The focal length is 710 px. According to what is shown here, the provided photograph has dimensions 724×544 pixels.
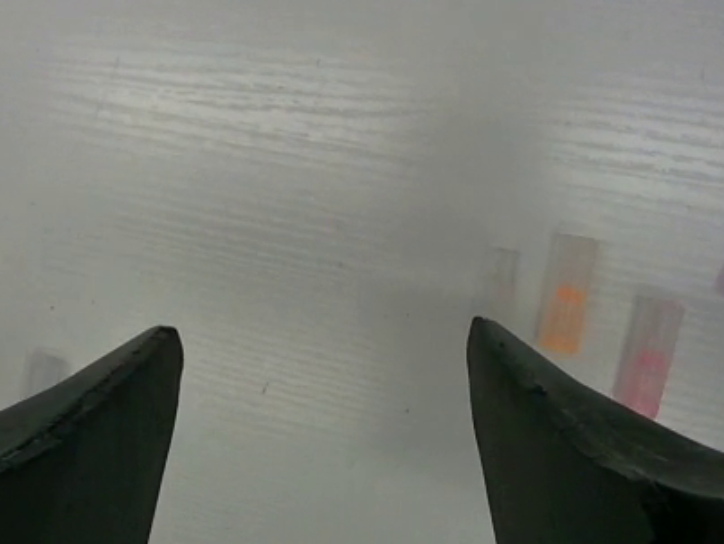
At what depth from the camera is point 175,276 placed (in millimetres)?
266

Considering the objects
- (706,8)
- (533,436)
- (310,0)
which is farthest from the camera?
(310,0)

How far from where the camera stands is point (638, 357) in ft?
0.786

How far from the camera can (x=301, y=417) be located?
0.265m

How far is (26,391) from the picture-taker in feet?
0.937

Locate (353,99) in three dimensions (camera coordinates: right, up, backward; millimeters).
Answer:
(-3, 59, -244)

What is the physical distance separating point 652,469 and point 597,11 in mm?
188

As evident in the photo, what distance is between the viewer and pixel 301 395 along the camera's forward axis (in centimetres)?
26.4

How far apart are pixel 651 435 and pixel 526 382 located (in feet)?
0.072

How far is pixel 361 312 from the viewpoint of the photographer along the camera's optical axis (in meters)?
0.255

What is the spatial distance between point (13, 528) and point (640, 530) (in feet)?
0.208

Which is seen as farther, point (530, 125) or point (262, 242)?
point (262, 242)

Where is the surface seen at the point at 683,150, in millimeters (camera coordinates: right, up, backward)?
(103, 39, -227)

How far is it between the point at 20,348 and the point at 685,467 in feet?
0.881

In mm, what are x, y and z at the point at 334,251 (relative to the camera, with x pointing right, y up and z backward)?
(-10, 7, -253)

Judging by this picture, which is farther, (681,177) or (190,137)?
(190,137)

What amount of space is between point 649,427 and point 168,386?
9.0cm

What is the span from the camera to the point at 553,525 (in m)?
0.092

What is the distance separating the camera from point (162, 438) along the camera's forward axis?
13.7 cm

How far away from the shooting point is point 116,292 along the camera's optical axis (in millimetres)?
271

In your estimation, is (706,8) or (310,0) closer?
(706,8)

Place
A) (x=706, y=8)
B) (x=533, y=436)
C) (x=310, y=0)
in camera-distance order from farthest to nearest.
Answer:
(x=310, y=0) → (x=706, y=8) → (x=533, y=436)
